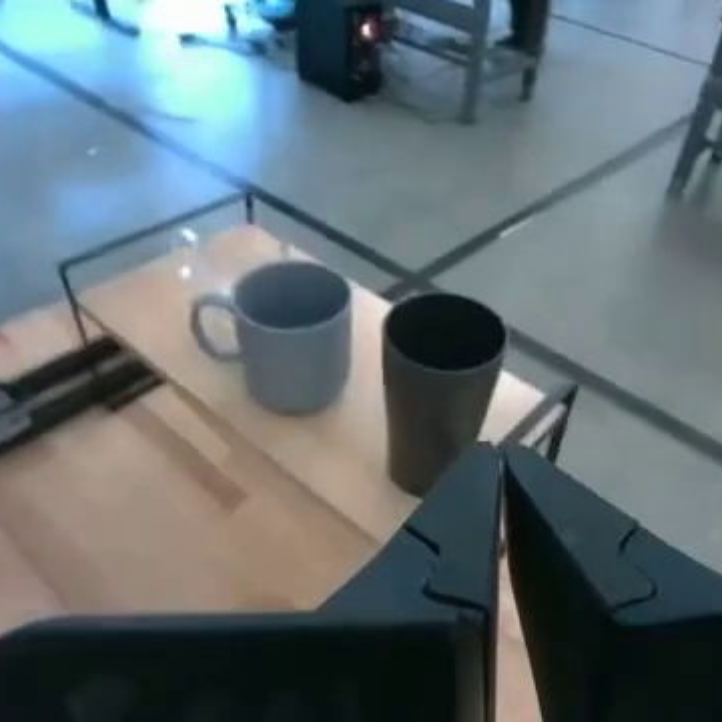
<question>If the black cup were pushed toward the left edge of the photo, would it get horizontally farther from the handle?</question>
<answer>No.</answer>
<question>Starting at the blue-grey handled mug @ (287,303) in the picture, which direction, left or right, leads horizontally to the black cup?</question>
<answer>Right.</answer>
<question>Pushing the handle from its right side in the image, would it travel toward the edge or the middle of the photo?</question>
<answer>The edge.</answer>
